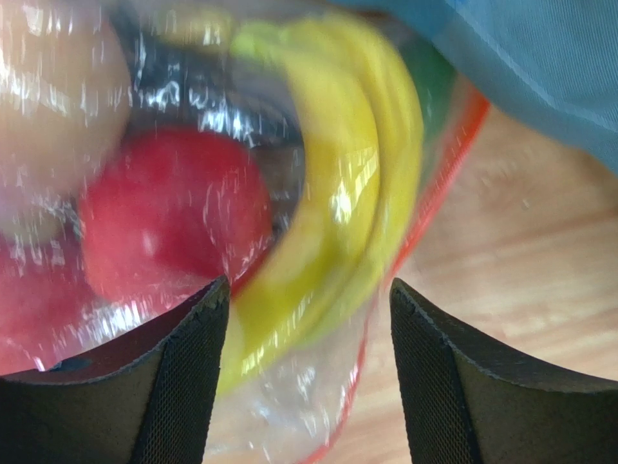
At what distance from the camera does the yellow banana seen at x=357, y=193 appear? approximately 16.9 centimeters
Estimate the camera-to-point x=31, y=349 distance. approximately 19.1 centimeters
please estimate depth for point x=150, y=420 approximately 7.8 centimeters
